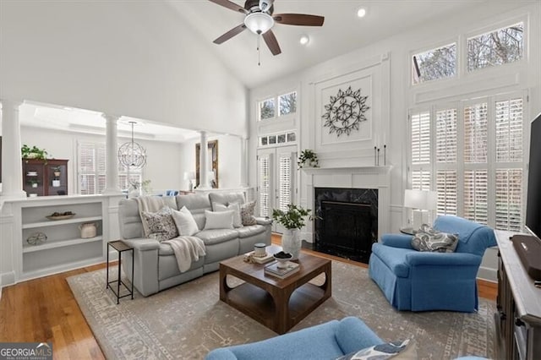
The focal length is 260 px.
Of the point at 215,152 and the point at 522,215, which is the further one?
the point at 215,152

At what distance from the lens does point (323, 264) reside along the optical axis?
279 centimetres

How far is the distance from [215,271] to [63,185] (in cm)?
489

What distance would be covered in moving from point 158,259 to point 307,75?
14.8 feet

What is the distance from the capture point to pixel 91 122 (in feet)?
22.1

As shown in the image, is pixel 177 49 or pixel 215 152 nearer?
pixel 177 49

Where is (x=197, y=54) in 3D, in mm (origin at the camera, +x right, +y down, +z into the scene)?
(-1571, -2697, 5496)

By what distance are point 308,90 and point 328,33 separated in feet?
3.84

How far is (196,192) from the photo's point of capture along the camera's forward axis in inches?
242

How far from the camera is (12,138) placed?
11.3 feet

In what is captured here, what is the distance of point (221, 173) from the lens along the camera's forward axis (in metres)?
7.48

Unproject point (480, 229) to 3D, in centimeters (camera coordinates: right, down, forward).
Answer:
(207, 49, 253)

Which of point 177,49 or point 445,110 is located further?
point 177,49

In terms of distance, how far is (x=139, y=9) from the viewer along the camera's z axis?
458 cm

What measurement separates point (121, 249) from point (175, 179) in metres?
6.83

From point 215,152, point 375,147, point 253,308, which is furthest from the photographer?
point 215,152

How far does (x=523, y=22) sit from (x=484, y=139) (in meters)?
1.47

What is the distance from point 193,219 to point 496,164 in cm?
424

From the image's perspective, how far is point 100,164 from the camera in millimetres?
7684

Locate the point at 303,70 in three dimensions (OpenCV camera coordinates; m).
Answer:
(0.72, -2.36, 5.52)

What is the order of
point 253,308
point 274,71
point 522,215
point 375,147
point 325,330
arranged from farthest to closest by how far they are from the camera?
point 274,71 > point 375,147 > point 522,215 > point 253,308 > point 325,330

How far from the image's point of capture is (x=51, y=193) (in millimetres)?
5824

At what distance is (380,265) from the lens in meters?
3.04
